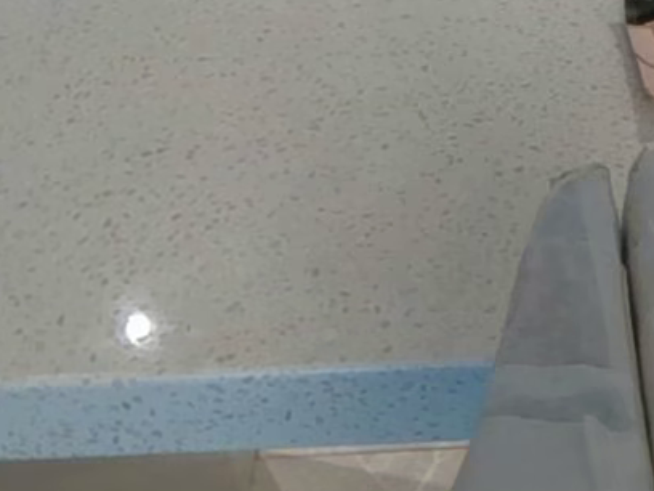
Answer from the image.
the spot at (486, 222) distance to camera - 36.3 cm
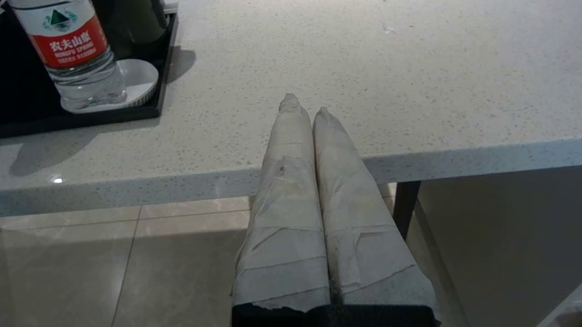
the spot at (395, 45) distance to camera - 46.1 cm
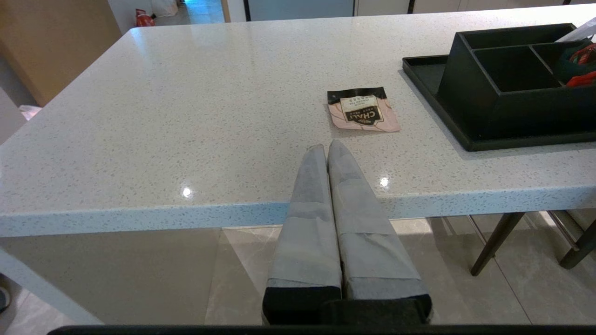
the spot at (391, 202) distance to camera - 32.4 cm
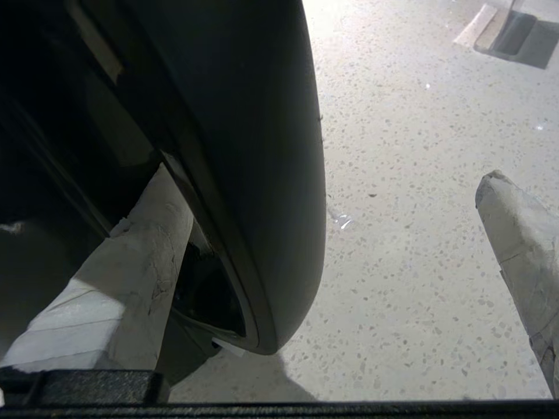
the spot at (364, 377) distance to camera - 20.9 cm
